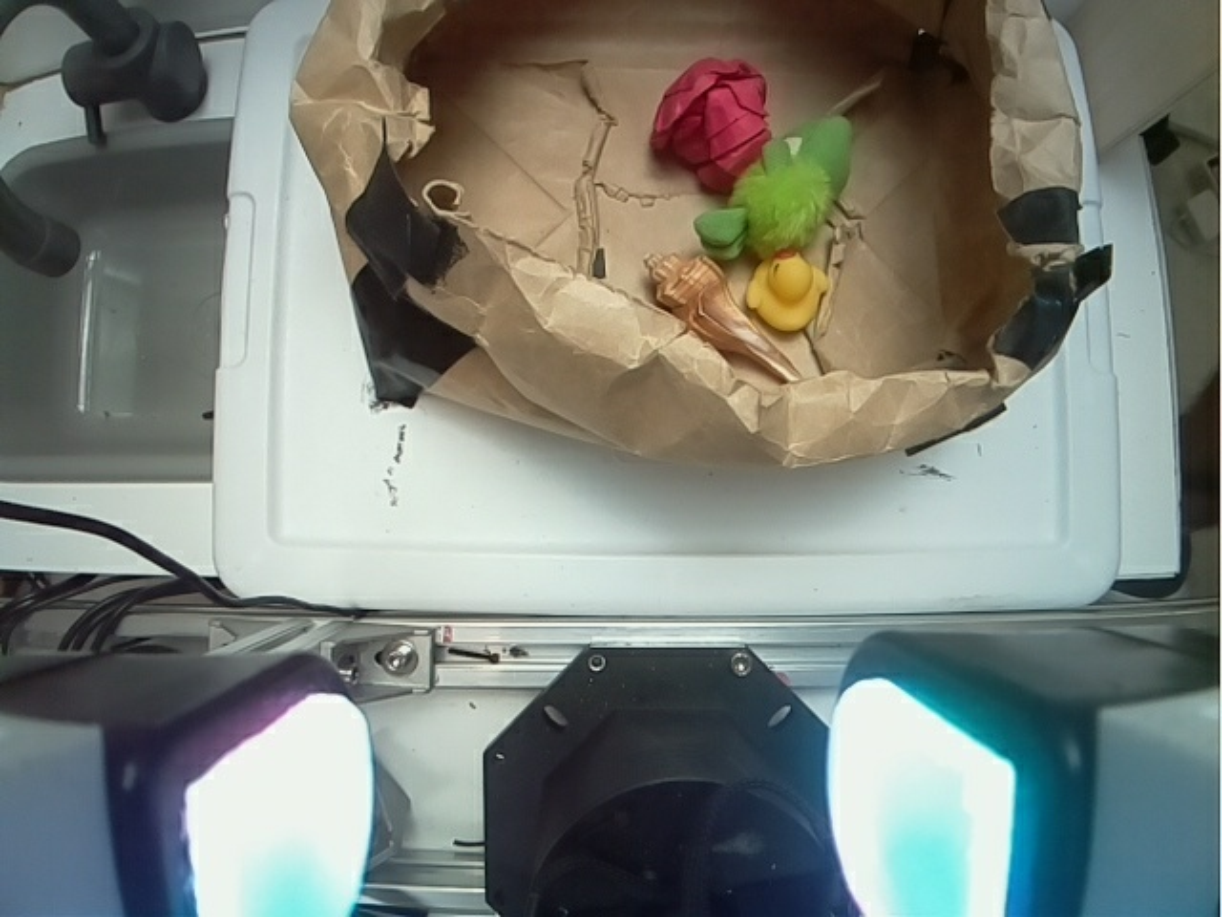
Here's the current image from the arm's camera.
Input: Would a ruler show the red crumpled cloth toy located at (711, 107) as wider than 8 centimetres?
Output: No.
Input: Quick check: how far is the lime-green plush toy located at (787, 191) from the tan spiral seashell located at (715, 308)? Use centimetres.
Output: 5.4 centimetres.
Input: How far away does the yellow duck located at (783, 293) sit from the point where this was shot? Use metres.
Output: 0.268 metres.
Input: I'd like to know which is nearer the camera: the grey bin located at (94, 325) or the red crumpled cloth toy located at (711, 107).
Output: The red crumpled cloth toy.
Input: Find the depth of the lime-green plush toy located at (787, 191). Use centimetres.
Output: 25.1 centimetres.
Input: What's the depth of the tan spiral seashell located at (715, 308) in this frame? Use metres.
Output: 0.270 metres.
